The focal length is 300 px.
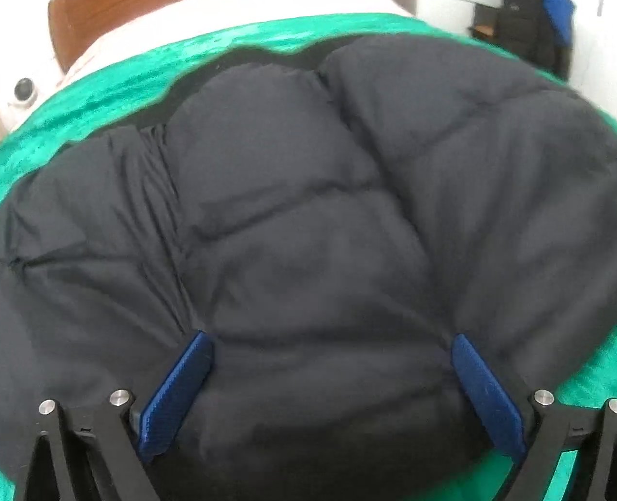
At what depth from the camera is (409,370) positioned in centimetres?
9.9

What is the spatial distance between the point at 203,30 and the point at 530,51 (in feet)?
4.744

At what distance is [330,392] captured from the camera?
0.309 ft

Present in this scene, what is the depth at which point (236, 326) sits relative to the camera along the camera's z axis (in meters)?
0.111

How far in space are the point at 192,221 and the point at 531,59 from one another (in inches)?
65.24

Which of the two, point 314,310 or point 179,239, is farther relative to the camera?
point 179,239

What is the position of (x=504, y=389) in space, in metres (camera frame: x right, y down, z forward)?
(0.055, 0.040, 0.065)

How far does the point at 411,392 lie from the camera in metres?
0.093

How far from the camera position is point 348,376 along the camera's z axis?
0.098 metres

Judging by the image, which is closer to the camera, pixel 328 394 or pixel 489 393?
pixel 489 393

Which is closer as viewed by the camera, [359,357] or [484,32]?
[359,357]

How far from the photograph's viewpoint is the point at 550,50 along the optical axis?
0.848m

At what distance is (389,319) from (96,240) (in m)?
0.145

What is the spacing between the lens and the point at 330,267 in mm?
116

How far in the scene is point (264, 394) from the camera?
9.4 cm

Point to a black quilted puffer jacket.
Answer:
(333,240)

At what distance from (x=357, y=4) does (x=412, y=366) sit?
4.304ft

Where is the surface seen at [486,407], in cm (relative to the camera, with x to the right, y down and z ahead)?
(5.4, 4.9, 7.1)
